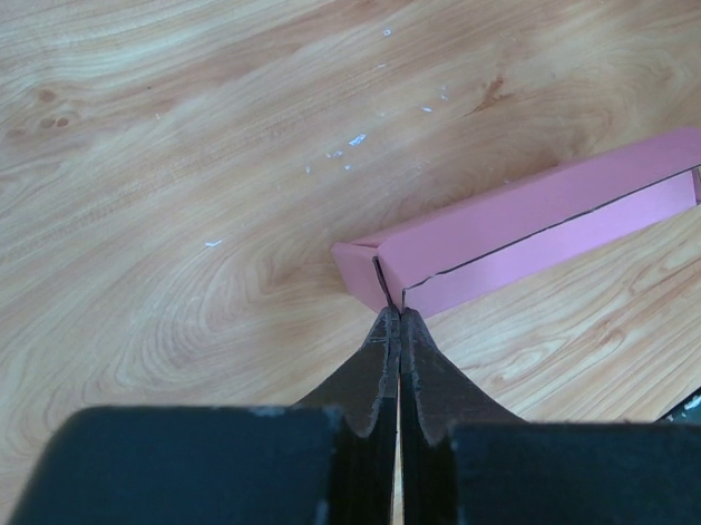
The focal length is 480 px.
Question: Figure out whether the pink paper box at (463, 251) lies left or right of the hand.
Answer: right

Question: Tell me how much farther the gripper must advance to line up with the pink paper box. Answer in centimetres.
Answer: 0.9

